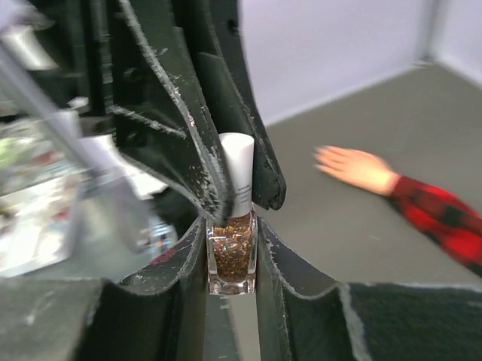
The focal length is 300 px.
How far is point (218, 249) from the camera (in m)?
0.12
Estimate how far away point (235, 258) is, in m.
0.12
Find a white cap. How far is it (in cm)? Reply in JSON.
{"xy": [238, 169], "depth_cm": 11.0}
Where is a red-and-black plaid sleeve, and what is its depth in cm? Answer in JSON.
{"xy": [440, 218], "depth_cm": 47.5}
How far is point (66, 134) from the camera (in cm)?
74.0
